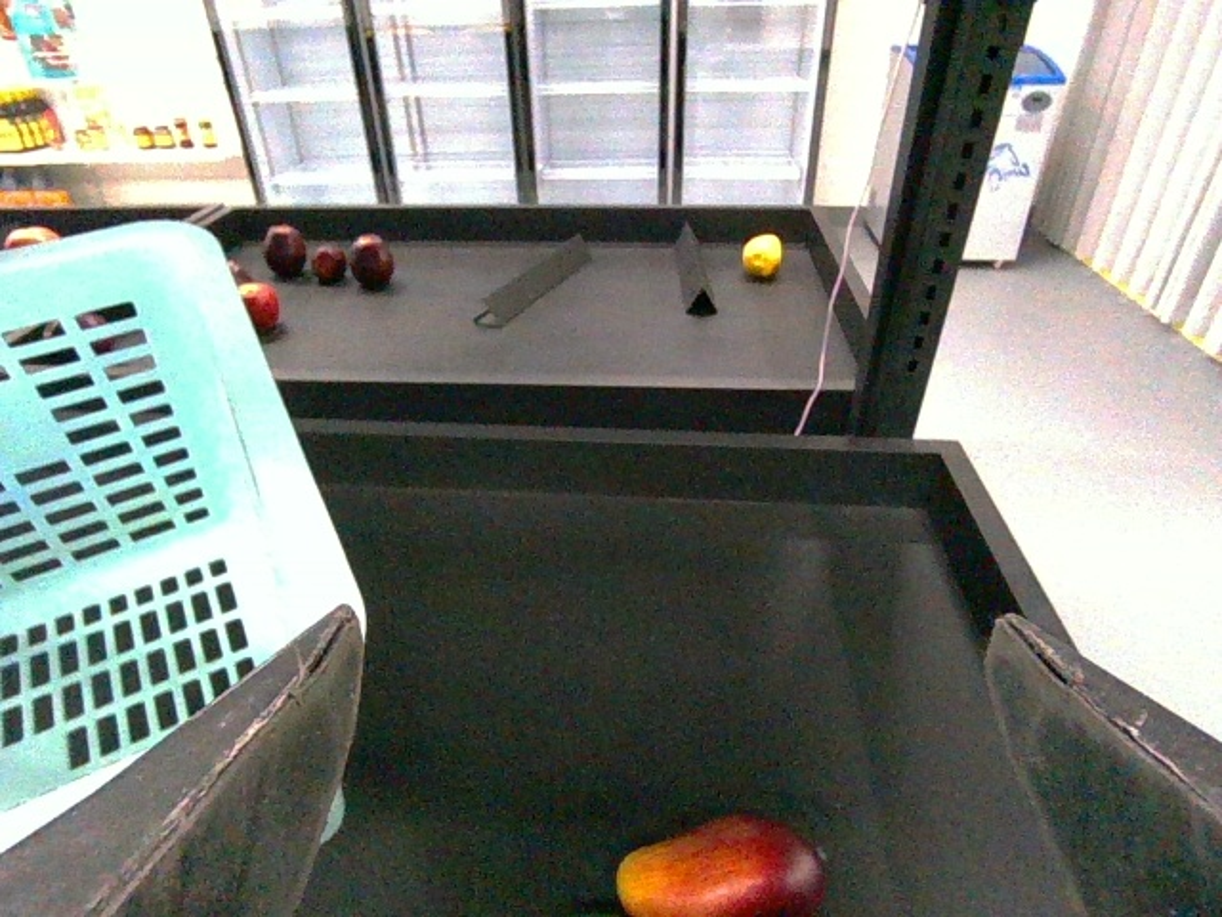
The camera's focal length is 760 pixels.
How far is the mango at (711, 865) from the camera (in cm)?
45.5
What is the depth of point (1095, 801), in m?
0.080
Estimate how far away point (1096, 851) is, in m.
0.080
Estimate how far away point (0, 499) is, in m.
0.389
